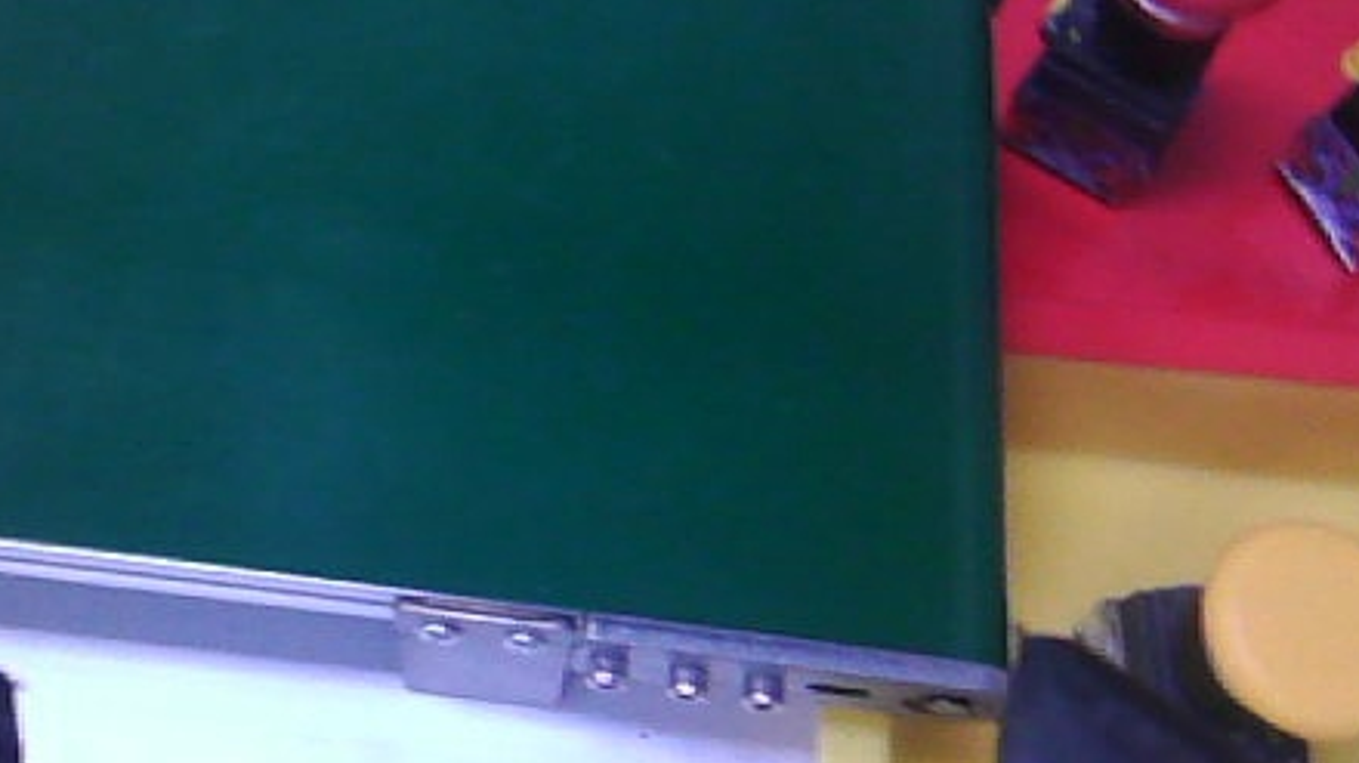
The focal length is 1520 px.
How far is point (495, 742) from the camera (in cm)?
33.1
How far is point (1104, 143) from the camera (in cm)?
36.8
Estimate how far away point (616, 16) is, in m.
0.32
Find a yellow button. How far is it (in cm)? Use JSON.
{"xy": [1320, 640], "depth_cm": 26.5}
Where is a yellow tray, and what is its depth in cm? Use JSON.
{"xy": [1141, 471], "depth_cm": 35.5}
